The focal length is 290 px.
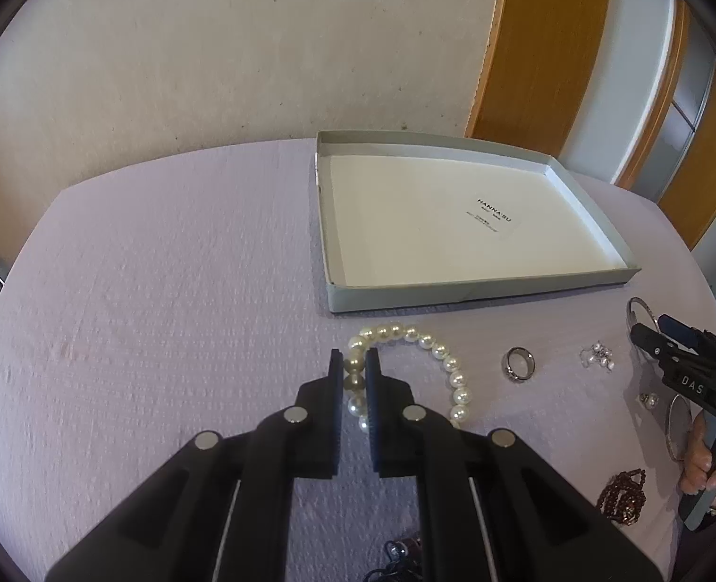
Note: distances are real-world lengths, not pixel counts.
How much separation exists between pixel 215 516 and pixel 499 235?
0.247m

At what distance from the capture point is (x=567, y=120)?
271mm

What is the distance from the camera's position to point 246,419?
0.414 ft

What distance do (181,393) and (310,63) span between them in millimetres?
319

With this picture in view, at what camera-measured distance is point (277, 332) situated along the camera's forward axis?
15.6cm

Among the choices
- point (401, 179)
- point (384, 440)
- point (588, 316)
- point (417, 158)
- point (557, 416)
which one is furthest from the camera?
point (417, 158)

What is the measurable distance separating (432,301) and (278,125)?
10.79 inches

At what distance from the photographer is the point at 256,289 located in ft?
0.562

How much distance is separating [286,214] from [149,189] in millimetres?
170

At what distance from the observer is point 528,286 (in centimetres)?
16.8

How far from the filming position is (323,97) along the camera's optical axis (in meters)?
0.270

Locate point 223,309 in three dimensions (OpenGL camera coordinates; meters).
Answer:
(-0.081, -0.011, -0.161)

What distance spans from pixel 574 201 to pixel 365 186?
0.254 meters

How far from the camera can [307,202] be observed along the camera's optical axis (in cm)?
22.2

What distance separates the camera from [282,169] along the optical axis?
250mm

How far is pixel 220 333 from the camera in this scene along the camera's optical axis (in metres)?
0.152

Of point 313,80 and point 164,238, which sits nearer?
point 164,238

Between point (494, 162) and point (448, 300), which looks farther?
point (494, 162)

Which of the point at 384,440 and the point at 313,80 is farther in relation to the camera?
the point at 313,80

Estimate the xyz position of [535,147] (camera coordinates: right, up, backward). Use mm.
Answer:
(251, 200, -315)

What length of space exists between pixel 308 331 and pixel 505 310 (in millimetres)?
127

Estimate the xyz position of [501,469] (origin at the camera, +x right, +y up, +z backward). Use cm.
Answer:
(3.3, -4.1, -5.1)

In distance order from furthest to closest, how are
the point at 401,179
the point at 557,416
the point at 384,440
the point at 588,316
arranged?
the point at 401,179, the point at 588,316, the point at 557,416, the point at 384,440
